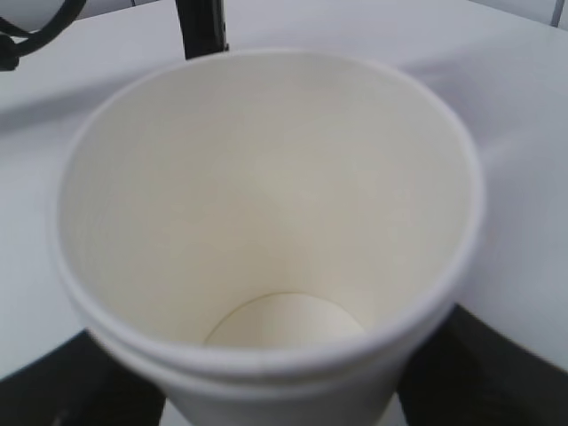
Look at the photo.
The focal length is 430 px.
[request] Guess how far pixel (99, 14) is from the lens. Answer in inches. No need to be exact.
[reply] 22 in
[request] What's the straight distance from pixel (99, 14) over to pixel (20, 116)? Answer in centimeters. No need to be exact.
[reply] 26 cm
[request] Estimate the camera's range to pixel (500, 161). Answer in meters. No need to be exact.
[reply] 0.26 m
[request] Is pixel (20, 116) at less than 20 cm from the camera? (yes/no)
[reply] no
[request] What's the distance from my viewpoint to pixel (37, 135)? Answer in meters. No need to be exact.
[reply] 0.35 m
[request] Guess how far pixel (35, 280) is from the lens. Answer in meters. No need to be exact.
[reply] 0.23 m
